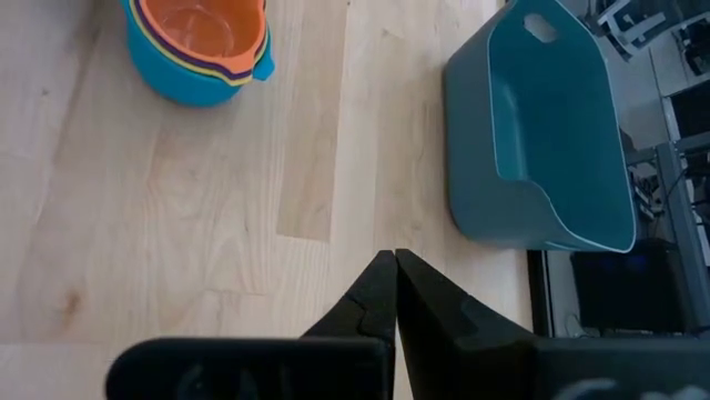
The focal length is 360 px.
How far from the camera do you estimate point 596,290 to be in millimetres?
2103

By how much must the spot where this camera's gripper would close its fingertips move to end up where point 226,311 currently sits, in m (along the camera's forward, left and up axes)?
(0.135, 0.100, -0.056)

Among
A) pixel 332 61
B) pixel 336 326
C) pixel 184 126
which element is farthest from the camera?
pixel 332 61

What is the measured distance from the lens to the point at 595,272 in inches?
84.09

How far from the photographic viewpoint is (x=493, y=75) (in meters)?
0.495

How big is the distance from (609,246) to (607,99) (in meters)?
0.181

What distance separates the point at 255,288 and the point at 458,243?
231 mm

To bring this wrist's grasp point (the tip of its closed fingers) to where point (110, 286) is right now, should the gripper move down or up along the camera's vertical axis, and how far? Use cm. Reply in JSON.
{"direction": "down", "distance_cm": 3.1}

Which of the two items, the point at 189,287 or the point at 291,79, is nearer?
the point at 189,287

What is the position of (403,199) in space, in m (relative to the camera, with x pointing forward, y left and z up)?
(0.362, -0.046, 0.003)

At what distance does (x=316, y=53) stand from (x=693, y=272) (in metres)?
2.717

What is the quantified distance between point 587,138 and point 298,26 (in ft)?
1.198

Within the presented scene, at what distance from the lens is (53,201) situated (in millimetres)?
203

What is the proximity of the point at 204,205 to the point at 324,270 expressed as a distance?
4.17 inches

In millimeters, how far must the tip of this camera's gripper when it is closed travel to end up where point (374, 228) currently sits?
224

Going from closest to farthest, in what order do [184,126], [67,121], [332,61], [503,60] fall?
1. [67,121]
2. [184,126]
3. [332,61]
4. [503,60]

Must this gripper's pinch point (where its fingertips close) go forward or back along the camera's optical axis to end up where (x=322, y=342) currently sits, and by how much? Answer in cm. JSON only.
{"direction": "back", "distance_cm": 7.4}

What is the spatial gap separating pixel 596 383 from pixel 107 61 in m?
0.295

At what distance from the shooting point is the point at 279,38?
316 mm

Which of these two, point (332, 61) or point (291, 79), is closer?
point (291, 79)

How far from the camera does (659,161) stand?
8.661 feet

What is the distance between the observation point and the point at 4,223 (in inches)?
7.46

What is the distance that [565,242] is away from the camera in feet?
1.051

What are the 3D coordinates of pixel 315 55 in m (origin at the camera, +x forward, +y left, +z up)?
(0.337, 0.039, 0.138)

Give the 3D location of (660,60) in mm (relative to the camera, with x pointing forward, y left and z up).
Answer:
(4122, -3519, 1641)

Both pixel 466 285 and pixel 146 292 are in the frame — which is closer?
pixel 146 292

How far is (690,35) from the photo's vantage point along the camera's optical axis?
431.3cm
